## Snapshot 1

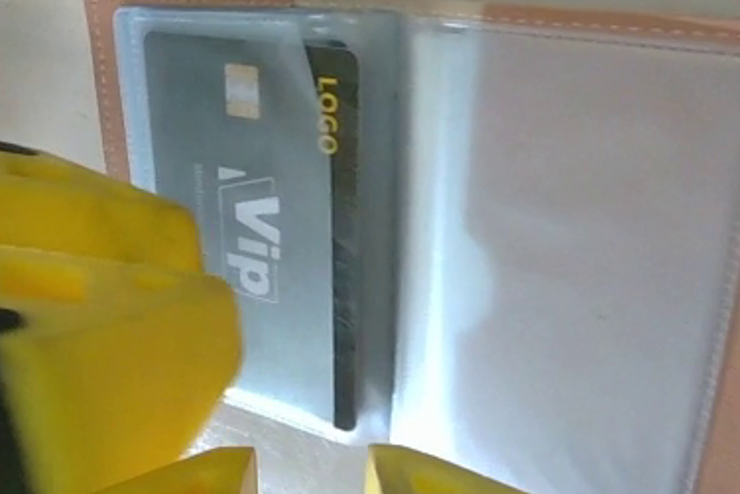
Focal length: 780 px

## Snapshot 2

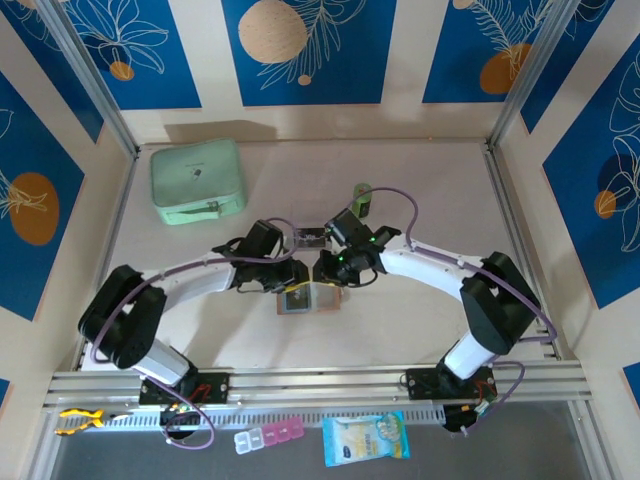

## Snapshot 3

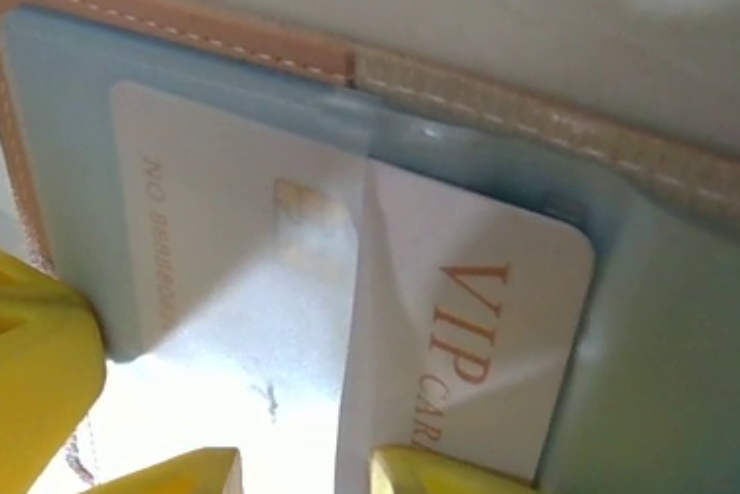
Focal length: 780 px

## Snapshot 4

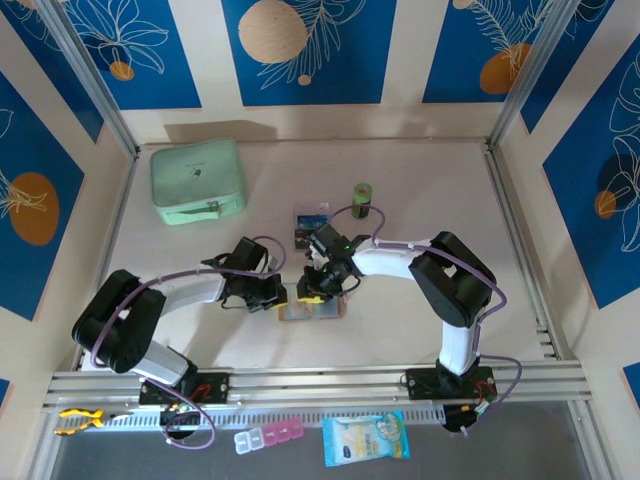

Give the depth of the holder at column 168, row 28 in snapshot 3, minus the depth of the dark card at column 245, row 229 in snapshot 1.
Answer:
-0.09 m
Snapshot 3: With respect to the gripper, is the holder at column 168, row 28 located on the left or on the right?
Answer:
left
